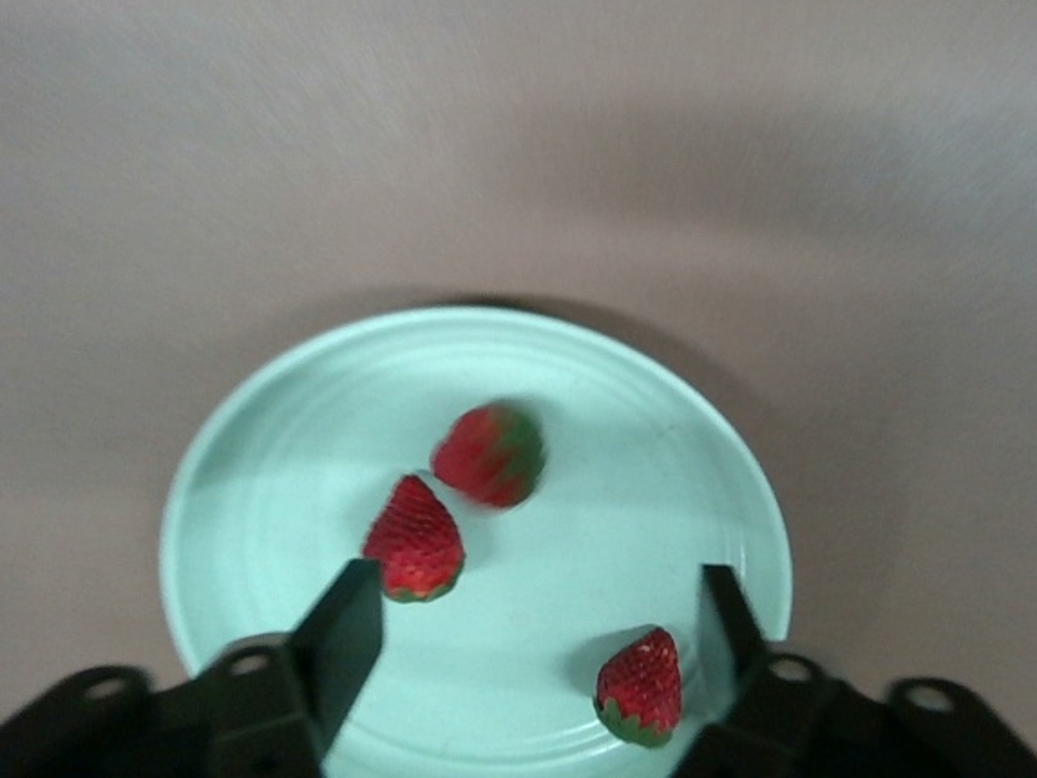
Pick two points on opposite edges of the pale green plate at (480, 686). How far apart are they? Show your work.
Physical size: about 19.1 cm
Edge pixels: (161, 542), (786, 542)
Apparent size = 786 - 161 = 625 px
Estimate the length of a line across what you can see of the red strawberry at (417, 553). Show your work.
Physical size: about 3.3 cm
Edge pixels: (387, 502), (441, 594)
Apparent size = sqrt((441 - 387)^2 + (594 - 502)^2) = 107 px
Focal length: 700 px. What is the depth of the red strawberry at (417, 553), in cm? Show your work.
Depth = focal length * physical size / apparent size = 700 * 3.3 / 107 = 21.6 cm
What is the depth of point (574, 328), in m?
0.193
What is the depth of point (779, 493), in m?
0.239
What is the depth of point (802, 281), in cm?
21.7
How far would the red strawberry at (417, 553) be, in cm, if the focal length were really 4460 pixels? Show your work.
Depth = focal length * physical size / apparent size = 4460 * 3.3 / 107 = 137.6 cm
